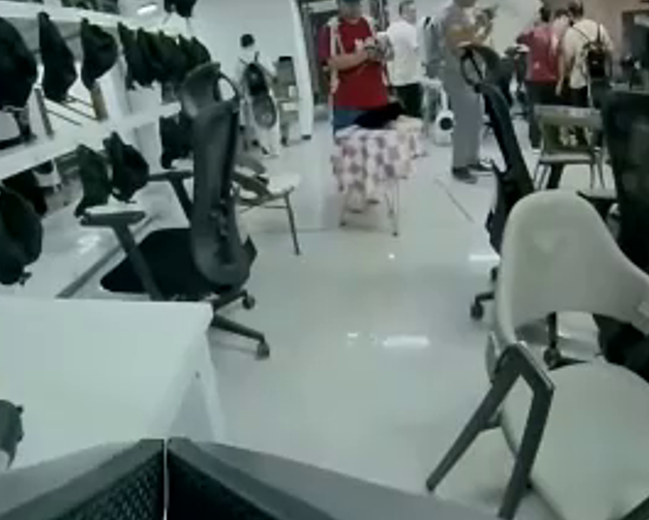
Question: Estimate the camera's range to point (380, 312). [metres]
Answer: 1.82

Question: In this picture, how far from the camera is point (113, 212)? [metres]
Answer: 1.06

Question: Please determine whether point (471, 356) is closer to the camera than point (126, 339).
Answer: No.

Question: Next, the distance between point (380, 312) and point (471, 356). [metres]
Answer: 0.45

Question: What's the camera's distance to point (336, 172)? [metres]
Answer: 2.35

